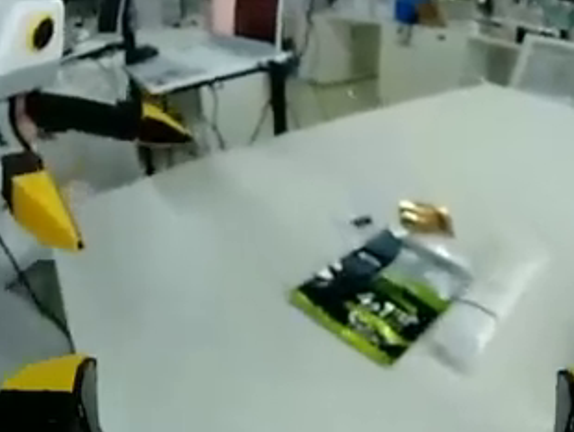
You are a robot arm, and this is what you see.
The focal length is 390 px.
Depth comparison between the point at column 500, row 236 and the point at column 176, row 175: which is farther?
The point at column 176, row 175
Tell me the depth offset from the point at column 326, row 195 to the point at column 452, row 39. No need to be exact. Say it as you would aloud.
One thousand eight hundred one millimetres
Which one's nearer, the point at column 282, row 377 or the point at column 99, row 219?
The point at column 282, row 377
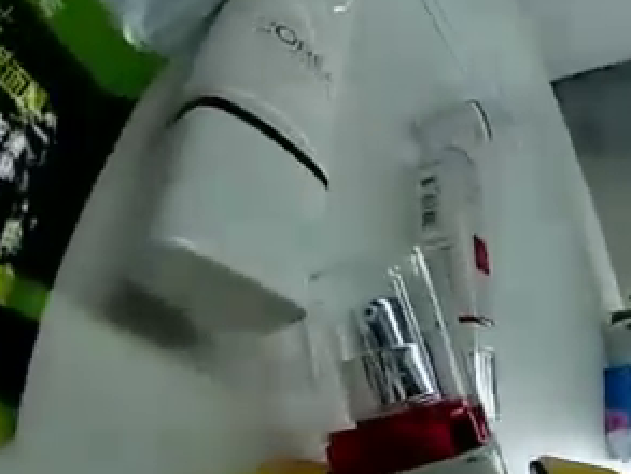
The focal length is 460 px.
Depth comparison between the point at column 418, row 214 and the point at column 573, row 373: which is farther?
The point at column 573, row 373
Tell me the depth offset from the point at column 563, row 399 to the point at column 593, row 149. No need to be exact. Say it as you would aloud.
Two thousand four hundred seventy millimetres
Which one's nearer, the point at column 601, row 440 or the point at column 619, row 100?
The point at column 601, row 440
